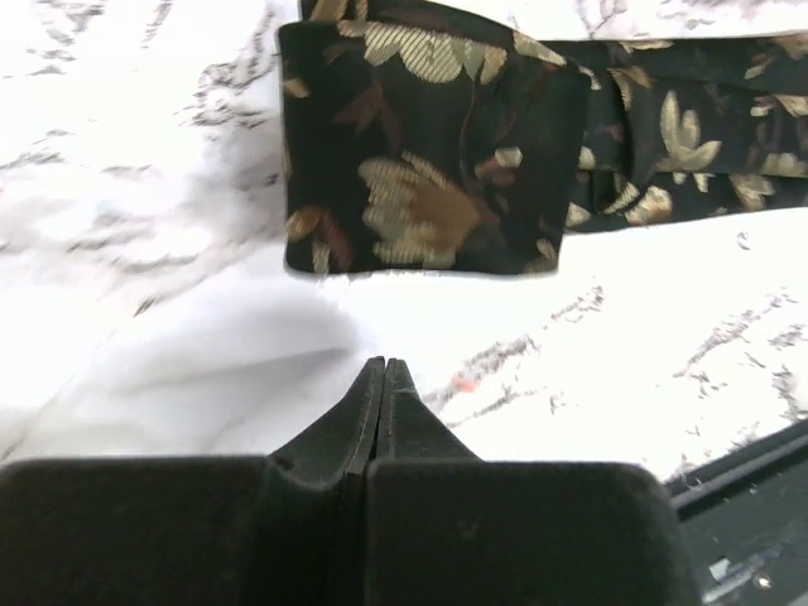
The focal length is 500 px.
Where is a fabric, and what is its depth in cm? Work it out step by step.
Location: (452, 142)
Edges: (543, 43), (543, 270)
Size in the image = 270 - 43 = 227 px
Physical size ≈ 4.9 cm
Depth = focal length × physical size / size in the image = 500 × 4.9 / 227 = 10.8 cm
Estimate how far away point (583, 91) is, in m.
0.115
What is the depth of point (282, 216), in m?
0.145
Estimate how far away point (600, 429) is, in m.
0.226
